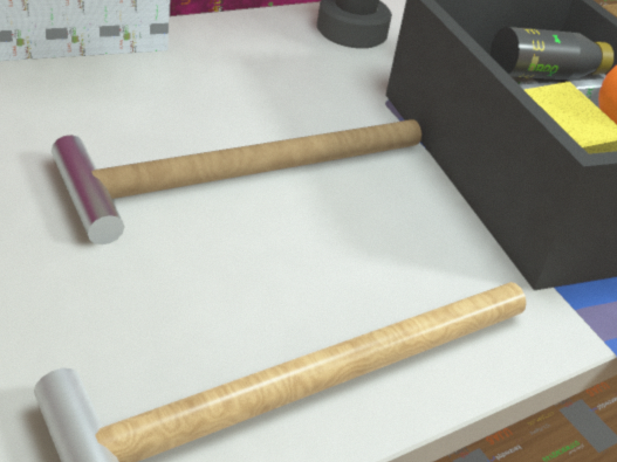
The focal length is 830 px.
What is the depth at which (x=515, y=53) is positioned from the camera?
707 millimetres

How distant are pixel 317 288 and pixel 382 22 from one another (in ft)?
1.379

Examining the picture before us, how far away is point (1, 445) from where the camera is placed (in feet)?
1.580

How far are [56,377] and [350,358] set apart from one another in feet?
0.581

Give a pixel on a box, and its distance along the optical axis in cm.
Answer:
(74, 6), 79.6 cm

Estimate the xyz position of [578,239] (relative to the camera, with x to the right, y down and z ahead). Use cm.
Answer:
(20.6, 0.6, 62.1)

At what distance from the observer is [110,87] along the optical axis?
2.607 feet

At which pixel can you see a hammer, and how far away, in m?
[230,405], 0.494 m

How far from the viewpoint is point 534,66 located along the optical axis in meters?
0.715

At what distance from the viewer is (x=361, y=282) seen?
0.626m

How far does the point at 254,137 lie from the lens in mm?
761

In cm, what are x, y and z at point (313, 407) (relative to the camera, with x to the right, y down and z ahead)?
(0.3, 11.1, 52.9)

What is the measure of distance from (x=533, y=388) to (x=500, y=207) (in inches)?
6.63

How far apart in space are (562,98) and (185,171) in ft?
1.066

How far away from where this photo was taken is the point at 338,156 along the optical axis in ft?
2.419

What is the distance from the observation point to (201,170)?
0.677 meters

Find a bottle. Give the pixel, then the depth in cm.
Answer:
[549, 54], 71.5 cm
